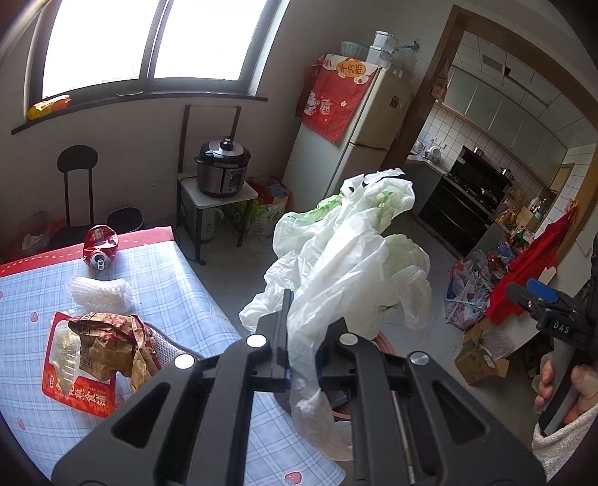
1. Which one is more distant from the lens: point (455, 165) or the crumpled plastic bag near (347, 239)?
point (455, 165)
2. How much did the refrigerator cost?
I can't tell what the refrigerator cost from this photo.
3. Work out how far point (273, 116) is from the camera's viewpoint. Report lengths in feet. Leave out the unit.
4.7
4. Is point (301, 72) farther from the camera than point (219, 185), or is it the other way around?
point (301, 72)
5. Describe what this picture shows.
A gripper holds a crumpled white plastic bag beside a table with a blue checked cloth and some litter on it, with a fridge and a kitchen in the background.
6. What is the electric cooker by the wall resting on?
The electric cooker is on a chair.
